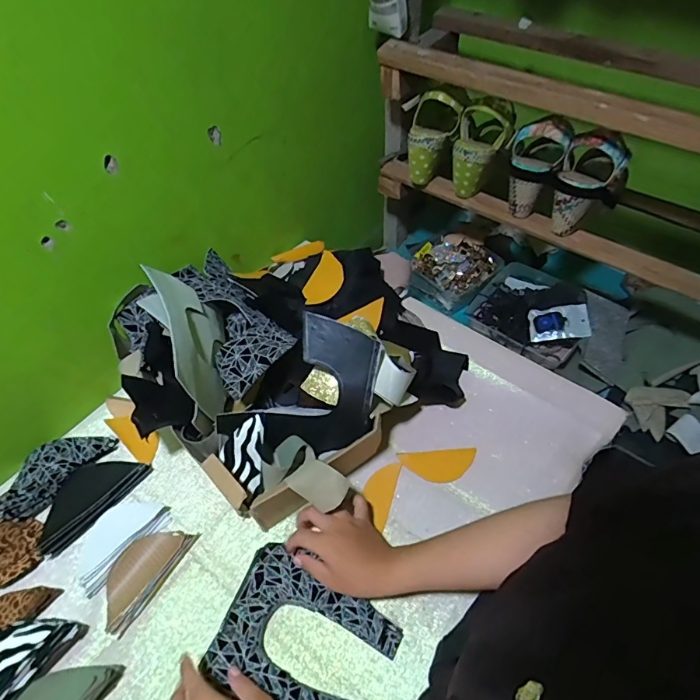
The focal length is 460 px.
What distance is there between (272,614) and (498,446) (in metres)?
0.358

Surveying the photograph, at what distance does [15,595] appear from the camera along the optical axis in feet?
1.740

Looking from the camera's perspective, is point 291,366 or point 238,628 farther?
point 291,366

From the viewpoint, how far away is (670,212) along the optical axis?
0.733 m

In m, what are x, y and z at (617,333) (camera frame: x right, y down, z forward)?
(0.485, -0.030, 0.830)

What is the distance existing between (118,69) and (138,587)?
573mm

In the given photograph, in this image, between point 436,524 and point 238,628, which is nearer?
point 238,628

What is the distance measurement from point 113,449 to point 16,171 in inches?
14.55

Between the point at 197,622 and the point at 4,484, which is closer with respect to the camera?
the point at 197,622

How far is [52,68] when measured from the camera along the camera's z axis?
0.437 m

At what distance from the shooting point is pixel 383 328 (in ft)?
2.258

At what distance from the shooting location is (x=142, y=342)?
62.9 cm

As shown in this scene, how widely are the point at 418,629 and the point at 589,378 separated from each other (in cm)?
52.1

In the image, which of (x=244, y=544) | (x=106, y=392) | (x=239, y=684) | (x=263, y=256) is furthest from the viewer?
(x=263, y=256)

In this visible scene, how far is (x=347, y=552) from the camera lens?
50.1 cm

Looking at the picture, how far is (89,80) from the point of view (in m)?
0.465

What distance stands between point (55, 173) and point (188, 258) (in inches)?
8.84

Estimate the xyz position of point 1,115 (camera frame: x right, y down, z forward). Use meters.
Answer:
(-0.328, -0.221, 0.432)

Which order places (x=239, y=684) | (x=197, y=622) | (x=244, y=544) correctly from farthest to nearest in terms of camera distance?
(x=244, y=544)
(x=197, y=622)
(x=239, y=684)

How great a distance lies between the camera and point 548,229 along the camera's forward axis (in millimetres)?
723

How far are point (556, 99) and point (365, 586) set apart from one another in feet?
2.050

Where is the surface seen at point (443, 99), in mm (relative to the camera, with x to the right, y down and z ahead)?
(143, -381, 698)

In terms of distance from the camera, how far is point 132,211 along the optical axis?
1.872 ft
